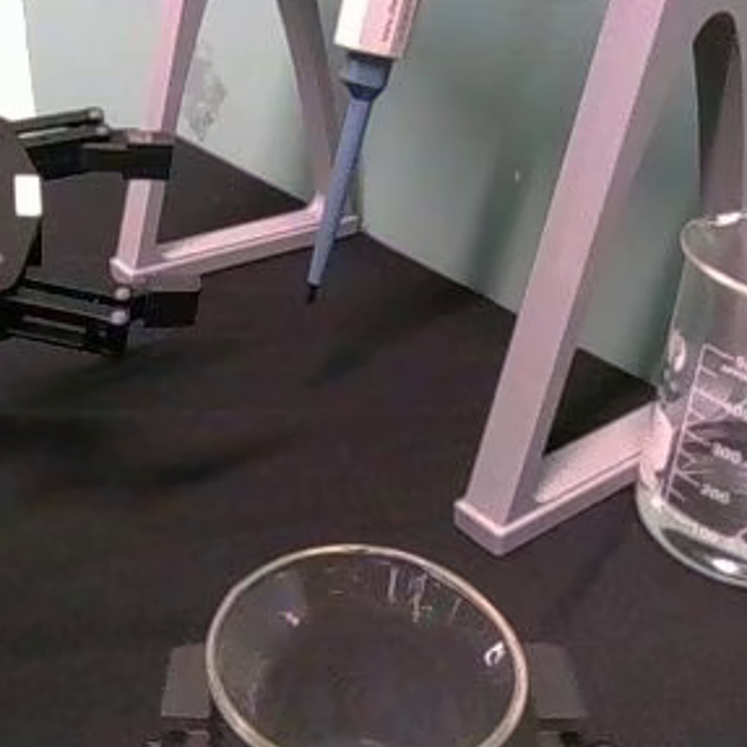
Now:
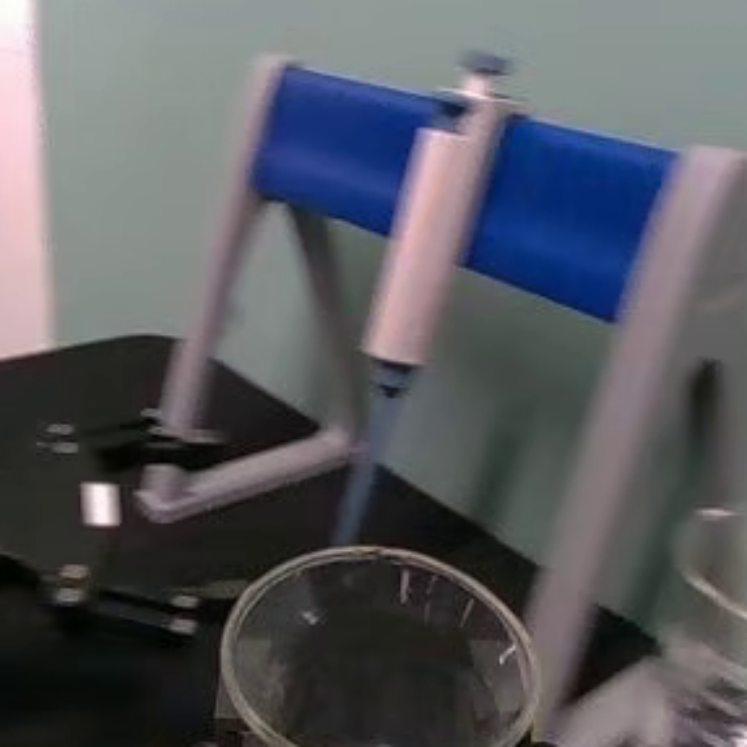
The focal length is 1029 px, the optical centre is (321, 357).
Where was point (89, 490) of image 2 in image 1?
[20, 183]
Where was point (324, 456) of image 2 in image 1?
[304, 226]
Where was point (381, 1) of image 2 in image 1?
out of view
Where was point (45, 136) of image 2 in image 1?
out of view
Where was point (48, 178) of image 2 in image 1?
out of view
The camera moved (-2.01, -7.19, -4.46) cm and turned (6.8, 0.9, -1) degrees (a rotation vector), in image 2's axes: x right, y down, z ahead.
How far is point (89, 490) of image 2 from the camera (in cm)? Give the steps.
Match in image 1: (20, 183)
Lens distortion: small
With the camera's turn undone = (20, 183) rotated by (-6.8, -0.9, 1) degrees = (8, 301)
Disparity in y = 301 - 490 = -189 px
Pixels from centre = 301 - 357 = -56 px
Depth = (focal length * move down - pixels from centre * move ahead) / disparity = (1029 * (-7.19) - (-56) * (-4.46)) / (-189) = (-7398.51 - 249.76) / (-189) = -7648.27 / (-189) = 40.5 cm
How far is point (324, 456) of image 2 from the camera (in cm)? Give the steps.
Match in image 1: (304, 226)
Lens distortion: small
With the camera's turn undone = (304, 226) rotated by (-6.8, -0.9, 1) degrees = (289, 348)
Disparity in y = 348 - 456 = -108 px
Pixels from centre = 348 - 357 = -9 px
Depth = (focal length * move down - pixels from centre * move ahead) / disparity = (1029 * (-7.19) - (-9) * (-4.46)) / (-108) = (-7398.51 - 40.14) / (-108) = -7438.65 / (-108) = 68.9 cm
